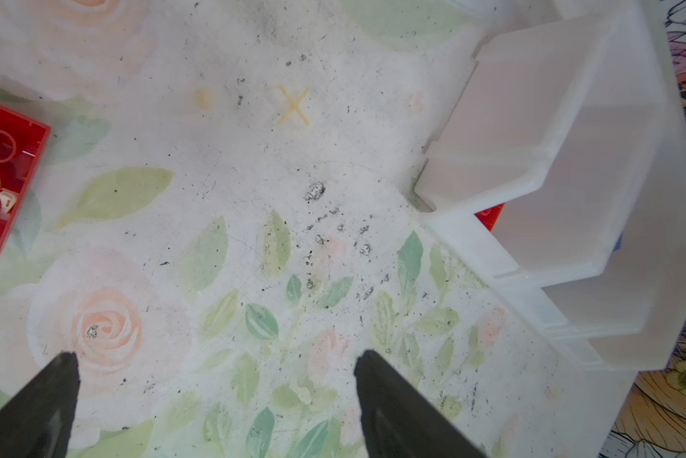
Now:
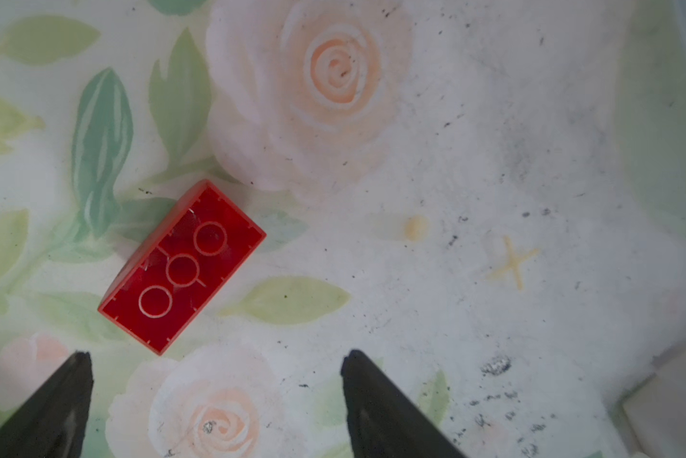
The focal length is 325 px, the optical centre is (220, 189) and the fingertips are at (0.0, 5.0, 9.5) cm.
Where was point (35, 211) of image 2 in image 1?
out of view
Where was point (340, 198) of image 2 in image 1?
[129, 90]
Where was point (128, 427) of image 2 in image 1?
[12, 362]
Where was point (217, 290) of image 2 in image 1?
[24, 191]
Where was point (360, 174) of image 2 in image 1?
[139, 64]
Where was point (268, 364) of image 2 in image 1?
[124, 256]
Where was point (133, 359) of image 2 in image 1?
out of view
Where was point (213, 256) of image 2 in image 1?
[7, 162]
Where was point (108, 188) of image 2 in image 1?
out of view
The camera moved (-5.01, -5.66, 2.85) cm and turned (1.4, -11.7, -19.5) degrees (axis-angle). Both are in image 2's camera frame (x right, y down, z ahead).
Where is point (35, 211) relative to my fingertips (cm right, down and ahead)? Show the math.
In image 1: out of view, so can't triangulate
Depth by eye ≈ 13.5 cm
Right of the camera = (x - centre x) * depth / focal length = (35 - 220) * 13.5 / 325 = -7.7 cm
Down from the camera = (y - centre y) * depth / focal length = (211 - 189) * 13.5 / 325 = 0.9 cm
Offset = (right, down, depth) - fingertips = (-7.7, 0.9, 13.5) - (0.0, 5.0, 9.5) = (-7.7, -4.1, 4.0) cm
Between the fingers? no
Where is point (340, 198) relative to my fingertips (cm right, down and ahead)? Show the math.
In image 1: (129, 90)
Lens distortion: small
Without the rotation = (129, 90) rotated by (-1.4, 11.7, 19.5) degrees = (232, 88)
Disparity in y = 88 - 198 = -110 px
Pixels from centre = 88 - 189 = -101 px
Depth = (focal length * move down - pixels from centre * move ahead) / disparity = (325 * (-5.66) - (-101) * 2.85) / (-110) = (-1839.5 - (-287.85)) / (-110) = -1551.65 / (-110) = 14.1 cm
Right of the camera = (x - centre x) * depth / focal length = (340 - 220) * 14.1 / 325 = 5.2 cm
Down from the camera = (y - centre y) * depth / focal length = (198 - 189) * 14.1 / 325 = 0.4 cm
Offset = (right, down, depth) - fingertips = (5.2, 0.4, 14.1) - (0.0, 5.0, 9.5) = (5.2, -4.6, 4.6) cm
Between the fingers? no
